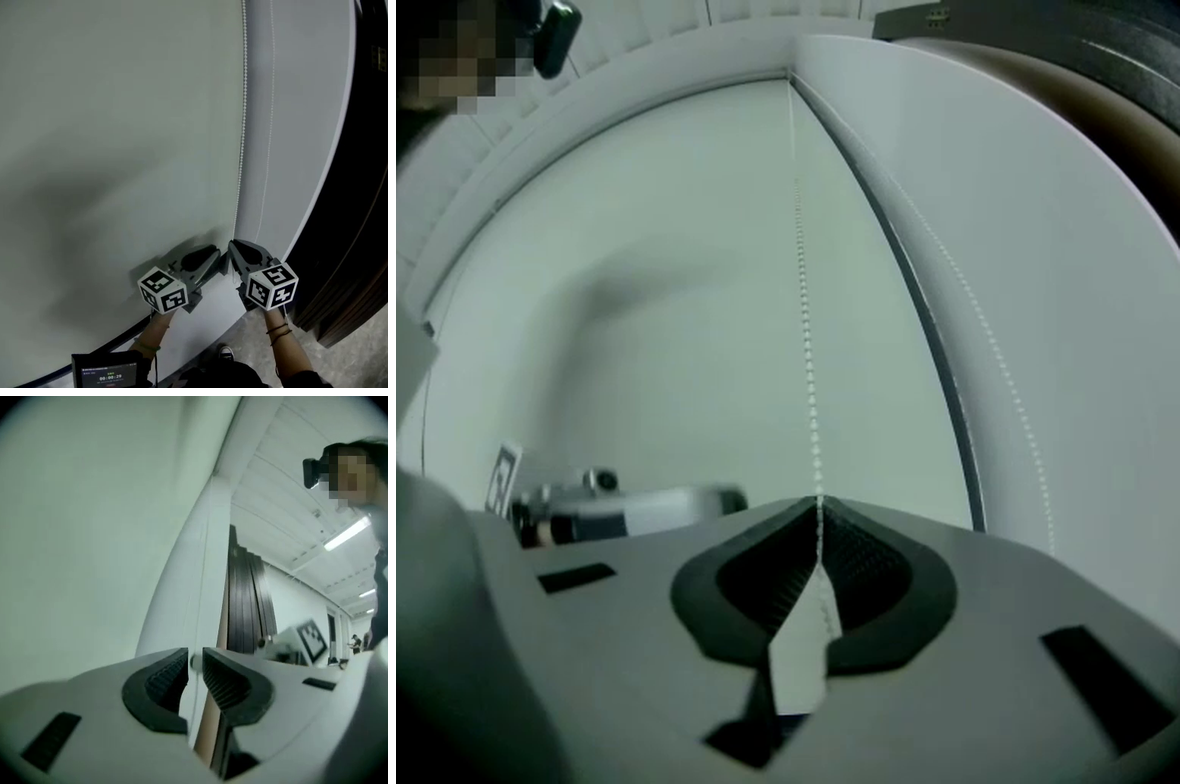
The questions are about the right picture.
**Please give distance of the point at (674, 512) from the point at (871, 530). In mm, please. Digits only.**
86

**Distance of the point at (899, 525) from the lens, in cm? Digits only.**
6.9

